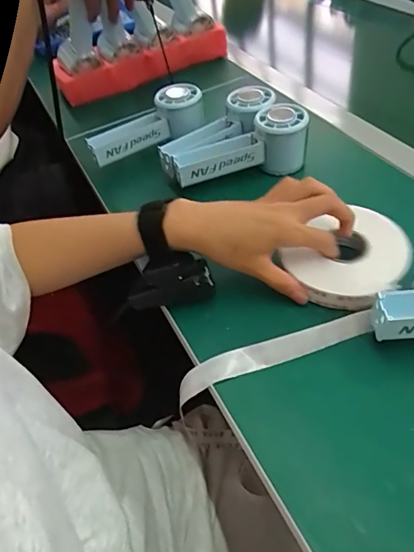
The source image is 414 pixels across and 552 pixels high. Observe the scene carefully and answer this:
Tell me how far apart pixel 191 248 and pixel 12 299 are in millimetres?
166

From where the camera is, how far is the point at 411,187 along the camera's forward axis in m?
0.47

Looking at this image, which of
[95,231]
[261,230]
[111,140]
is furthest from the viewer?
[111,140]

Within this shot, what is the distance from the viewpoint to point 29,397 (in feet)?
1.13

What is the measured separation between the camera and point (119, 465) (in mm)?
417

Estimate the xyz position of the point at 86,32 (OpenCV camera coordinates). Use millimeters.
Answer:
(-173, -350, 624)

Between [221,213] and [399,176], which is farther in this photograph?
[399,176]

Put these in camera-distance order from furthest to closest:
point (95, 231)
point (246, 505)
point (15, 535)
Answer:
point (246, 505), point (95, 231), point (15, 535)

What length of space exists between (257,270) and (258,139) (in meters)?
0.18

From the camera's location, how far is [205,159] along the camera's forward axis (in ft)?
1.53

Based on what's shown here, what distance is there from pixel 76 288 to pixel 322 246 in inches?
23.04

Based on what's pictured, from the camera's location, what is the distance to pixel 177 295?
1.198 feet

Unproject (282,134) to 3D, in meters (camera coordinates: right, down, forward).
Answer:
(0.079, -0.148, 0.455)

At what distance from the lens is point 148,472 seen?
1.363 feet

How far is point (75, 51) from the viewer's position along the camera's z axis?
0.65 metres

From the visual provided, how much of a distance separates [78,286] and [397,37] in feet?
2.64

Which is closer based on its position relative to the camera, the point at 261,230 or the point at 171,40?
the point at 261,230

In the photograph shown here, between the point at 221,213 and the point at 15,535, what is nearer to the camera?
the point at 15,535

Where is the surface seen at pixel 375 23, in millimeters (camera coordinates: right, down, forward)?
(346, -518, 891)

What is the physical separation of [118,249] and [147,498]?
0.746 ft

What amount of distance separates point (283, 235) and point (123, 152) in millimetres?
271

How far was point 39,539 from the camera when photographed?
222mm

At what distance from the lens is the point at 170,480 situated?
41.6 cm
